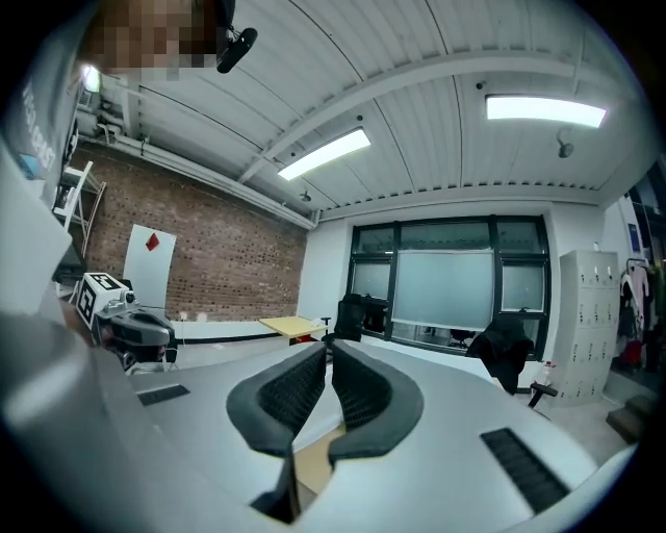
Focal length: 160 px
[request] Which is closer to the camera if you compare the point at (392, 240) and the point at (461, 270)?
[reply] the point at (461, 270)
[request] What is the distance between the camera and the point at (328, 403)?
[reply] 38 cm
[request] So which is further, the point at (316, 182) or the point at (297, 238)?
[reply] the point at (297, 238)
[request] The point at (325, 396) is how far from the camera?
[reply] 37 cm
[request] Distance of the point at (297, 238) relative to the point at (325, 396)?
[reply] 351 cm
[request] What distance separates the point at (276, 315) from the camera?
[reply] 324 cm
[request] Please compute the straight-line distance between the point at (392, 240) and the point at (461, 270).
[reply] 132 cm
